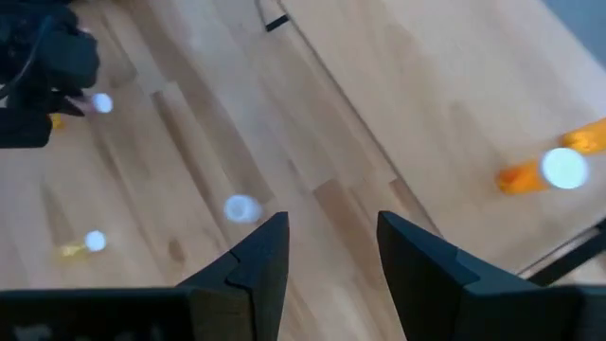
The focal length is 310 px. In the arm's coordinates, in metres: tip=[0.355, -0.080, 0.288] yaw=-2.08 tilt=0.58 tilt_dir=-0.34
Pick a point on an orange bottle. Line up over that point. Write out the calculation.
Orange bottle: at (559, 170)
Spot straight below the gripper: (343, 234)
Error right in the picture ≈ 0.137 m
Error up in the picture ≈ 0.035 m
Picture right, in the arm's axes = (cos(yaw), sin(yaw)) = (cos(-2.08), sin(-2.08)) = (-0.487, -0.873)
Picture up, in the arm's axes = (-sin(yaw), cos(yaw)) = (0.873, -0.487)
Move = error right × picture right + error up × picture up = 0.137 × (-0.487, -0.873) + 0.035 × (0.873, -0.487) = (-0.036, -0.137) m
Goal = tip + move = (0.355, -0.080) + (-0.036, -0.137) = (0.319, -0.217) m
Distance to move = √((-0.036)² + (-0.137)²) = 0.142 m
Lined up before the move (within 0.02 m)? 0.142 ≥ 0.02, so no
